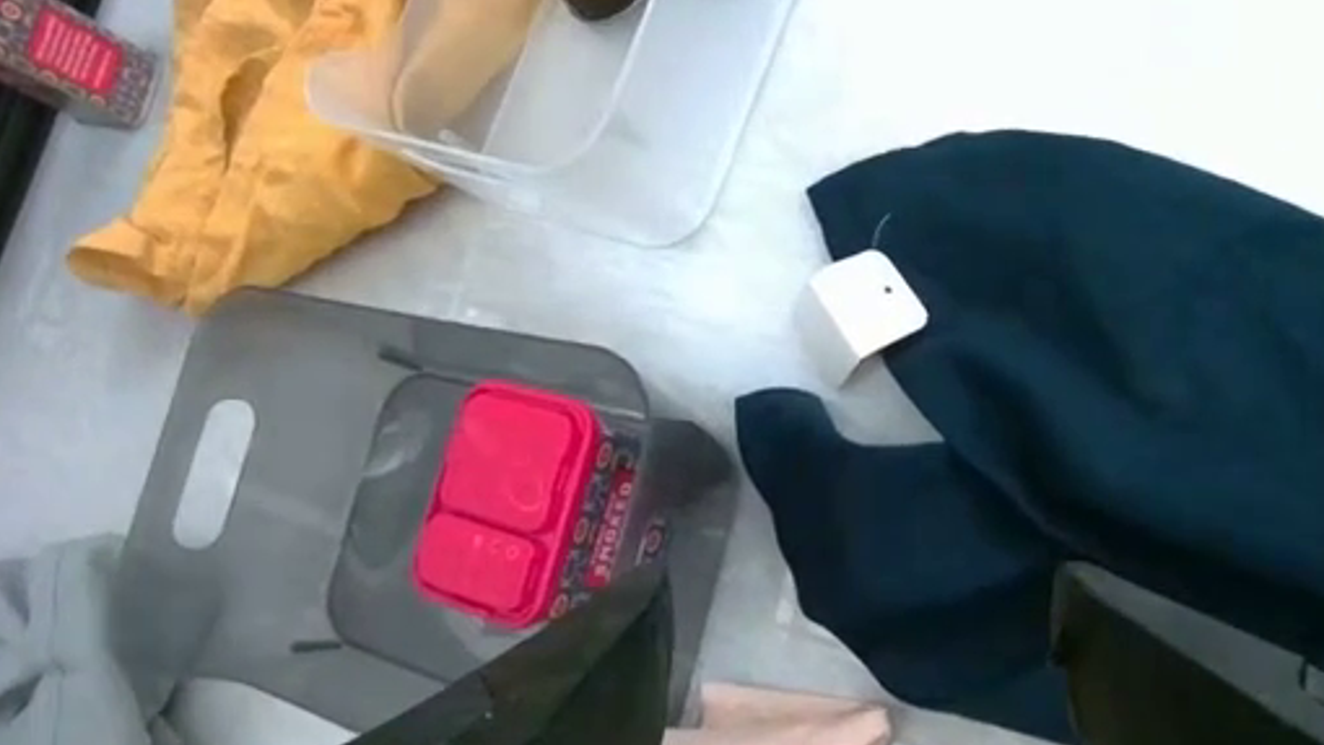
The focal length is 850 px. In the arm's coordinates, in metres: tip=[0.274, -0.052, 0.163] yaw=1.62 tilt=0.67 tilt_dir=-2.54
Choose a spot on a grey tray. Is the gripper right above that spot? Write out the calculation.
Grey tray: at (255, 429)
Spot straight below the gripper: (1026, 612)
Offset right in the picture ≈ -0.284 m
Offset up in the picture ≈ 0.069 m
Picture right, in the arm's axes = (cos(yaw), sin(yaw)) = (cos(1.62), sin(1.62)) = (-0.049, 0.999)
Picture up, in the arm's axes = (-sin(yaw), cos(yaw)) = (-0.999, -0.049)
Move = offset right × picture right + offset up × picture up = -0.284 × (-0.049, 0.999) + 0.069 × (-0.999, -0.049) = (-0.055, -0.287) m
New position = tip + move = (0.274, -0.052) + (-0.055, -0.287) = (0.219, -0.339) m
Length of the move = √((-0.055)² + (-0.287)²) = 0.292 m
Lined up (within 0.02 m)? 0.292 ≥ 0.02, so no
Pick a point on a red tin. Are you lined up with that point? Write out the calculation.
Red tin: at (507, 499)
Spot straight below the gripper: (1026, 612)
Offset right in the picture ≈ -0.132 m
Offset up in the picture ≈ 0.031 m
Picture right, in the arm's axes = (cos(yaw), sin(yaw)) = (cos(1.62), sin(1.62)) = (-0.049, 0.999)
Picture up, in the arm's axes = (-sin(yaw), cos(yaw)) = (-0.999, -0.049)
Move = offset right × picture right + offset up × picture up = -0.132 × (-0.049, 0.999) + 0.031 × (-0.999, -0.049) = (-0.025, -0.133) m
New position = tip + move = (0.274, -0.052) + (-0.025, -0.133) = (0.249, -0.185) m
Length of the move = √((-0.025)² + (-0.133)²) = 0.135 m
Lined up (within 0.02 m)? 0.135 ≥ 0.02, so no
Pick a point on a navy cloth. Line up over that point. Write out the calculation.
Navy cloth: at (1192, 398)
Spot straight below the gripper: (1026, 612)
Offset right in the picture ≈ 0.051 m
Offset up in the picture ≈ 0.065 m
Picture right, in the arm's axes = (cos(yaw), sin(yaw)) = (cos(1.62), sin(1.62)) = (-0.049, 0.999)
Picture up, in the arm's axes = (-sin(yaw), cos(yaw)) = (-0.999, -0.049)
Move = offset right × picture right + offset up × picture up = 0.051 × (-0.049, 0.999) + 0.065 × (-0.999, -0.049) = (-0.067, 0.048) m
New position = tip + move = (0.274, -0.052) + (-0.067, 0.048) = (0.207, -0.004) m
Length of the move = √((-0.067)² + 0.048²) = 0.082 m
Lined up before moving (within 0.02 m)? 0.082 ≥ 0.02, so no
